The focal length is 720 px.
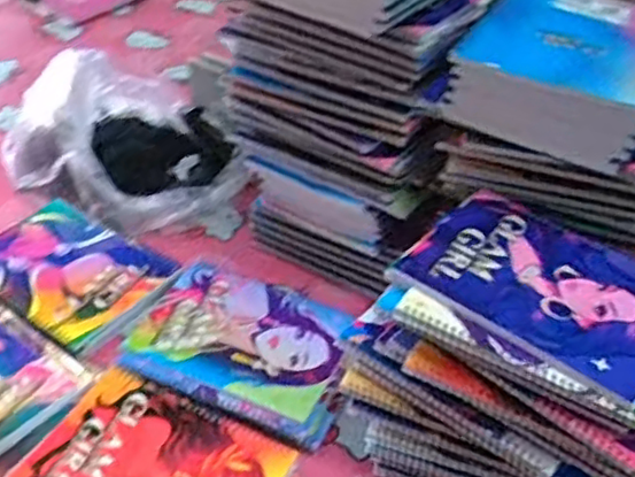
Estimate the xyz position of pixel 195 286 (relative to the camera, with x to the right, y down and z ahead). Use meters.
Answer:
(-0.129, 0.051, 0.759)

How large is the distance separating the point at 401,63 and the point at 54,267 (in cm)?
41.0

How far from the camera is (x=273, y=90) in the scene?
2.457 feet

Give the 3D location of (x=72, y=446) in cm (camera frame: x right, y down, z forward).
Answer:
(-21.0, 17.8, 59.7)

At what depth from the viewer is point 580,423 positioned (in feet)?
1.653

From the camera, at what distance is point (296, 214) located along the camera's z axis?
805 mm

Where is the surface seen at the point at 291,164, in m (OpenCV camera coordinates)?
(-0.028, -0.076, 0.772)

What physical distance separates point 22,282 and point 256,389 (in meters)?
0.283

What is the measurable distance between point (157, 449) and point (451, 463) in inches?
9.71

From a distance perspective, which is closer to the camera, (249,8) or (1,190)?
(249,8)

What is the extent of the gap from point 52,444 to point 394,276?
324mm

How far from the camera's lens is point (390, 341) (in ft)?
1.900

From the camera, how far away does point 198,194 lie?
87.5cm

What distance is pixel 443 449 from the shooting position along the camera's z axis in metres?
0.576

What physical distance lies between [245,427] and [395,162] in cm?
29.2

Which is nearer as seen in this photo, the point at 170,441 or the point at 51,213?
the point at 170,441

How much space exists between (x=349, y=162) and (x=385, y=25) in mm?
161

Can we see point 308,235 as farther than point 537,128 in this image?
Yes

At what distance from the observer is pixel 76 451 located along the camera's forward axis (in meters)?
0.592

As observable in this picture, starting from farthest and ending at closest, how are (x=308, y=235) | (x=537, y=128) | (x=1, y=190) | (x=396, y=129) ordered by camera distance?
(x=1, y=190) → (x=308, y=235) → (x=396, y=129) → (x=537, y=128)

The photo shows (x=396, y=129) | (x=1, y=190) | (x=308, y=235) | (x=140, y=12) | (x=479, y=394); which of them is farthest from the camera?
(x=140, y=12)

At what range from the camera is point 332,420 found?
66.3 cm

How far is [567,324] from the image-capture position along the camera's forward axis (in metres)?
0.535
